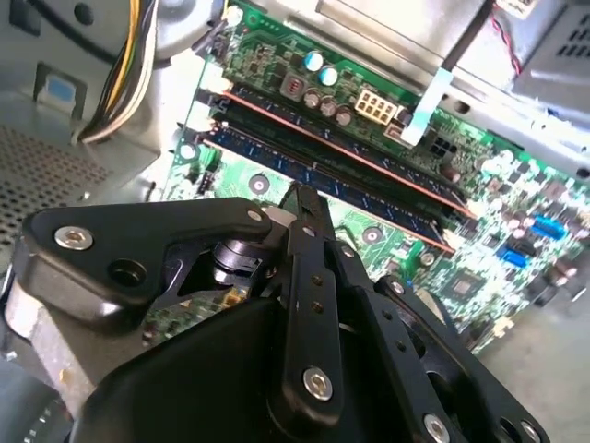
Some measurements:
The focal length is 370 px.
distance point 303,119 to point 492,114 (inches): 4.2
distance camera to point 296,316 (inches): 3.0
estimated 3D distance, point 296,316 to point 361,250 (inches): 6.1
